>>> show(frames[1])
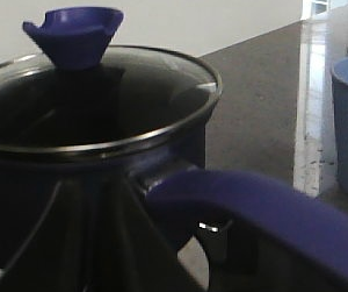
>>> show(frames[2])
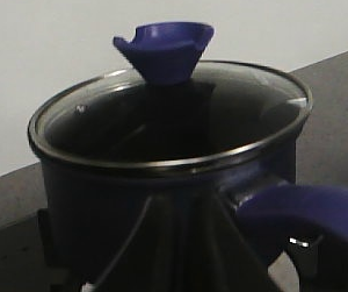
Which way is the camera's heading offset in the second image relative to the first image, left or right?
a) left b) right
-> a)
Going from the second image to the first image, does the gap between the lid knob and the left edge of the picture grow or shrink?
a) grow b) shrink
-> b)
